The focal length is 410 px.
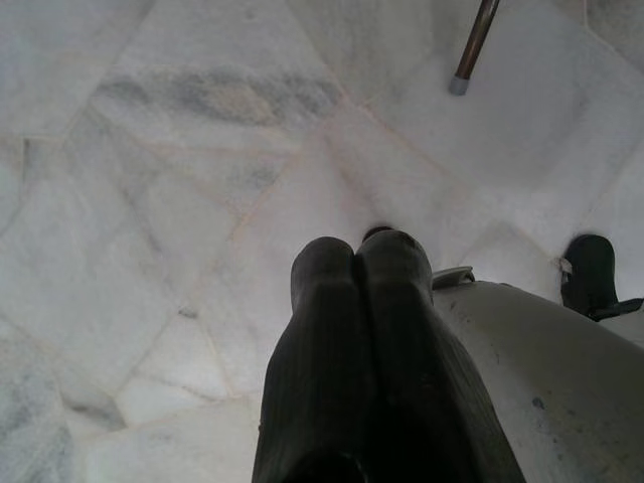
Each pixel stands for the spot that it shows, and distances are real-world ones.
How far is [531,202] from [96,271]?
68.3 cm

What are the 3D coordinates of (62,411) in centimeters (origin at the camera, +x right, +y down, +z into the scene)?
(-44.3, 28.8, 68.8)

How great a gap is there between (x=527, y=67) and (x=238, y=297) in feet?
1.79

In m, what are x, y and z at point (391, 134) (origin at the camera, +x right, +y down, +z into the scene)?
(0.098, -0.157, 0.604)

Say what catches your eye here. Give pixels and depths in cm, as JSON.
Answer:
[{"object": "table leg", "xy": [474, 45], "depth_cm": 55.0}]

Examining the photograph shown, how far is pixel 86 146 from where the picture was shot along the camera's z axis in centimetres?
64.9

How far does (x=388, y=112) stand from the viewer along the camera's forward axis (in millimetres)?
602

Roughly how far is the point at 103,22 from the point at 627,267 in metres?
0.86

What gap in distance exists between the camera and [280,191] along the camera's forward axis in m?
0.62

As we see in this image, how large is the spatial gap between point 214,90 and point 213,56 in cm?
4.9

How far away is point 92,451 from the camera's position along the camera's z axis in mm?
688

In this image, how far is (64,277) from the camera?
668 millimetres

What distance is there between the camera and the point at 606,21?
1.875 ft

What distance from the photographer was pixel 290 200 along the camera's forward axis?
0.62m

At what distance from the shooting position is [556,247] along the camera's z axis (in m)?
0.59
